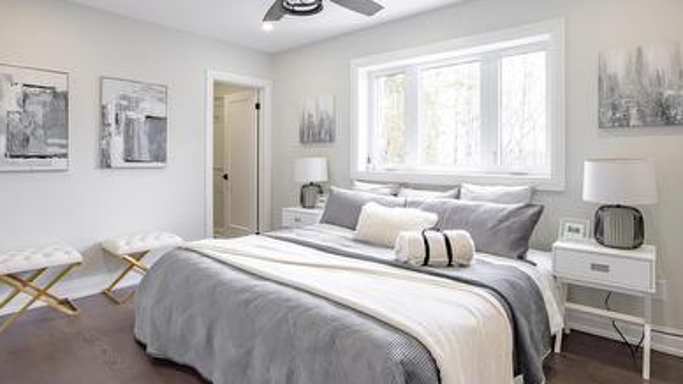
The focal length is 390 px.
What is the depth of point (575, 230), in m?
2.771
